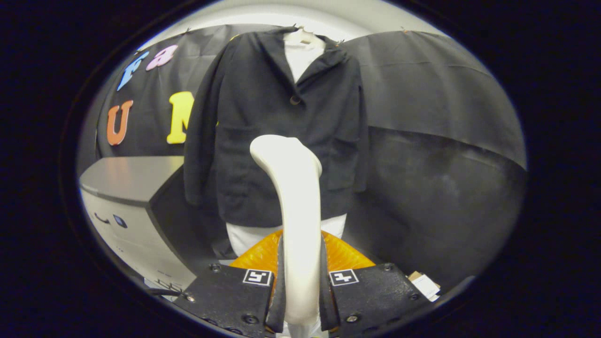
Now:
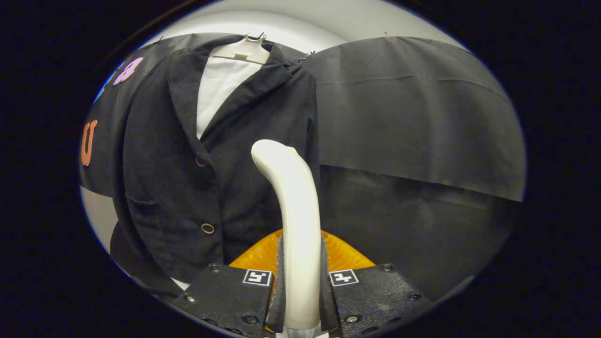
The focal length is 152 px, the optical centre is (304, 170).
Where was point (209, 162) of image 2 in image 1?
[303, 100]
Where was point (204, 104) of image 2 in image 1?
[294, 68]
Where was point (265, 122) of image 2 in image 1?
[334, 83]
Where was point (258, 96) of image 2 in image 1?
[328, 67]
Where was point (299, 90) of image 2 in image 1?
[350, 67]
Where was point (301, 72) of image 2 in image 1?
[348, 55]
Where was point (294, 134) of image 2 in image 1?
[351, 97]
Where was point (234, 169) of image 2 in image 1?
[317, 109]
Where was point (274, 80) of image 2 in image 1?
[336, 58]
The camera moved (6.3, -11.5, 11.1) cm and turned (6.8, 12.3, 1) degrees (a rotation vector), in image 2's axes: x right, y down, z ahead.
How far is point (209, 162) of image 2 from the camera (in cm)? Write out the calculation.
Match in image 1: (303, 100)
Lens distortion: too large to triangulate
Estimated depth ~ 17.7 cm
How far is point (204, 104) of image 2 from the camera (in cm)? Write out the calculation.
Match in image 1: (294, 68)
Lens distortion: too large to triangulate
Estimated depth ~ 16.7 cm
